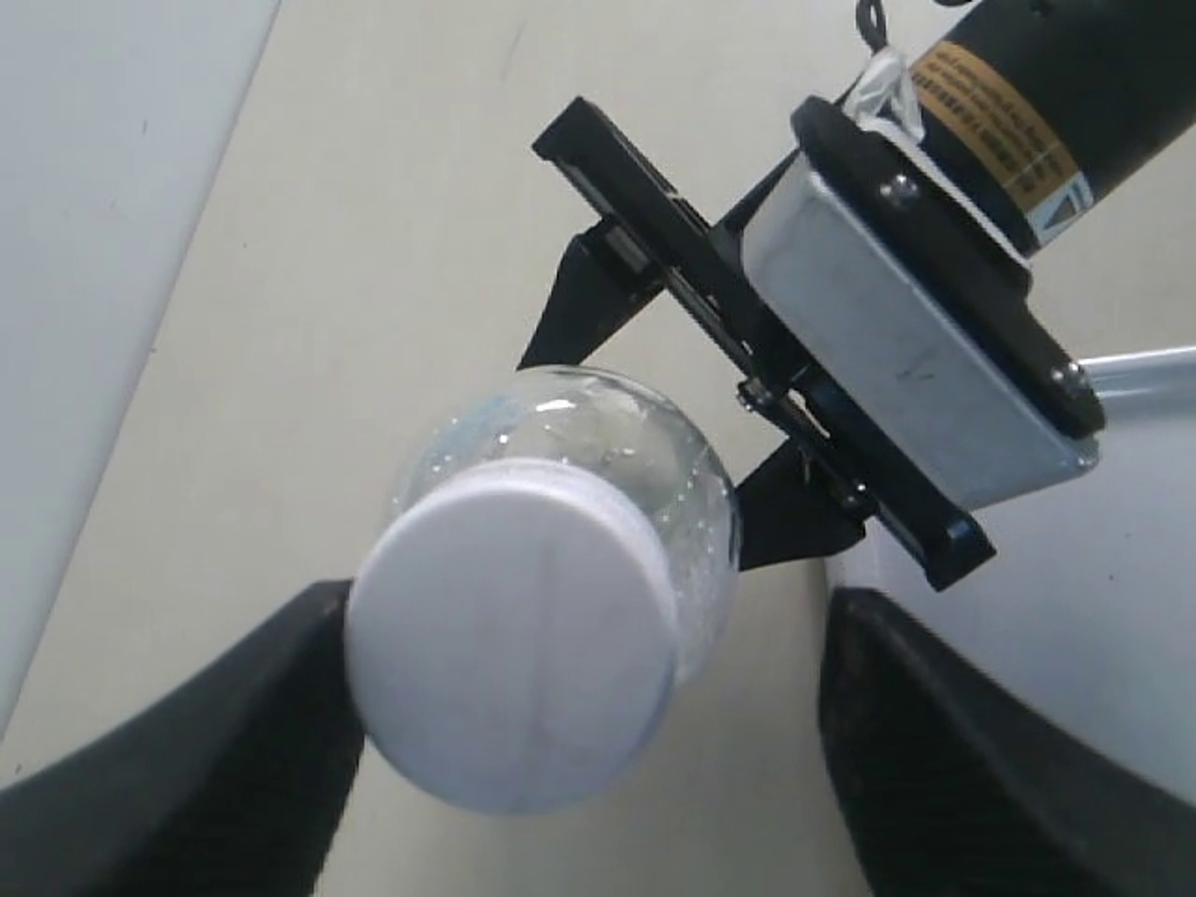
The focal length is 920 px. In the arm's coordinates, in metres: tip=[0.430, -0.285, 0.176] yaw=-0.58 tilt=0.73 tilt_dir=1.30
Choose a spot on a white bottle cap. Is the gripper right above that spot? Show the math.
White bottle cap: at (512, 621)
Spot straight below the gripper: (606, 652)
Offset right in the picture ≈ -0.005 m
Offset up in the picture ≈ 0.002 m
Picture right, in the arm's axes = (cos(yaw), sin(yaw)) = (cos(-0.58), sin(-0.58)) = (0.836, -0.548)
Picture up, in the arm's axes = (-sin(yaw), cos(yaw)) = (0.548, 0.836)
Move = offset right × picture right + offset up × picture up = -0.005 × (0.836, -0.548) + 0.002 × (0.548, 0.836) = (-0.003, 0.004) m
New position = tip + move = (0.430, -0.285) + (-0.003, 0.004) = (0.427, -0.281) m
Distance to move = √((-0.003)² + 0.004²) = 0.005 m
Lined up (within 0.02 m)? 0.005 < 0.02, so yes
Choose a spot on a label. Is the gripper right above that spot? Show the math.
Label: at (965, 92)
Spot straight below the gripper: (606, 652)
Offset right in the picture ≈ 0.066 m
Offset up in the picture ≈ 0.126 m
Picture right, in the arm's axes = (cos(yaw), sin(yaw)) = (cos(-0.58), sin(-0.58)) = (0.836, -0.548)
Picture up, in the arm's axes = (-sin(yaw), cos(yaw)) = (0.548, 0.836)
Move = offset right × picture right + offset up × picture up = 0.066 × (0.836, -0.548) + 0.126 × (0.548, 0.836) = (0.124, 0.069) m
New position = tip + move = (0.430, -0.285) + (0.124, 0.069) = (0.554, -0.216) m
Distance to move = √(0.124² + 0.069²) = 0.142 m
Lined up (within 0.02 m)? 0.142 ≥ 0.02, so no
